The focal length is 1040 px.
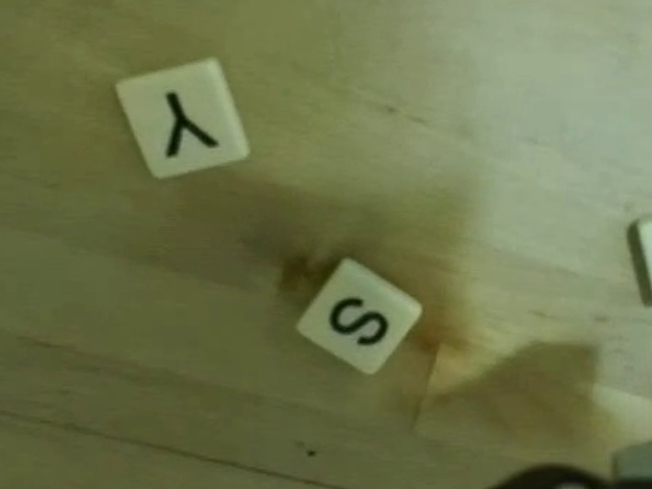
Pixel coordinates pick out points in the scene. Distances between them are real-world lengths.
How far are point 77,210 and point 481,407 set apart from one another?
0.089 metres

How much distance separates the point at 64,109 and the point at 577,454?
123 millimetres

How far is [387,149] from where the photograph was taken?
199mm

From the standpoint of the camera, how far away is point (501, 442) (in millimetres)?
221

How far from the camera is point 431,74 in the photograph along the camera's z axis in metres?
0.192

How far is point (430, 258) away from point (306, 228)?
25 mm

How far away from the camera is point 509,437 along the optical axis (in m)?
0.220

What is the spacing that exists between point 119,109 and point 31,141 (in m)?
0.018

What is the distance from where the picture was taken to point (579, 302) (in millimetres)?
205

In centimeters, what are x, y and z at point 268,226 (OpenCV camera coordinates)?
(-1.0, -0.3, 20.8)

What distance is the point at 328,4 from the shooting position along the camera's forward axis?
0.190 meters

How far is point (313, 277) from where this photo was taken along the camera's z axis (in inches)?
8.31

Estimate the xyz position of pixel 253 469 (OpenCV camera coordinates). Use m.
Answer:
(-0.015, 0.049, 0.231)

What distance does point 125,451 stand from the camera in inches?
9.16

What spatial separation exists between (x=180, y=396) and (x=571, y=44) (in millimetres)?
108

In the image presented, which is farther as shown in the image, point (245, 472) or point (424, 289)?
point (245, 472)

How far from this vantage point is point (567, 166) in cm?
19.5

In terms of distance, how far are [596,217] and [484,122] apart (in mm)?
29

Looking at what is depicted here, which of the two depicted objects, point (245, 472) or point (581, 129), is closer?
point (581, 129)

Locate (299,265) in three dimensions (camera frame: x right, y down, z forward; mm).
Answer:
(-5, 4, 210)
